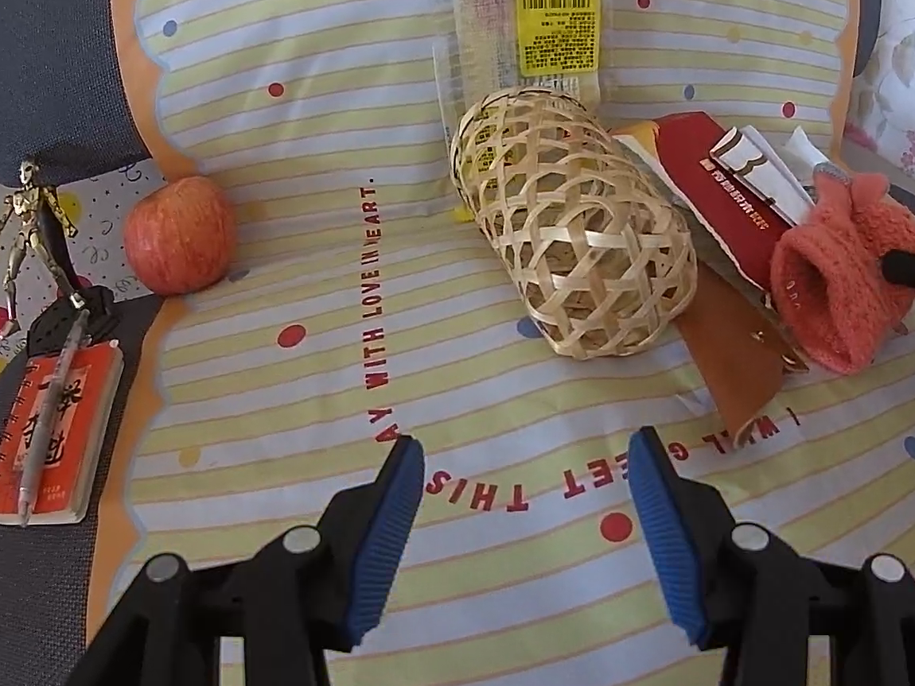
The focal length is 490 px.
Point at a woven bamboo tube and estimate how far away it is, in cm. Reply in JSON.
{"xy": [594, 252], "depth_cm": 15.6}
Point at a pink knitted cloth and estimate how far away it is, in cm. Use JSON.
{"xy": [833, 298], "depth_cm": 18.5}
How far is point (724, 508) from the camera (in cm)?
8.3
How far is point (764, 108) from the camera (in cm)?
35.5
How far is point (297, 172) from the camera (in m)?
0.275
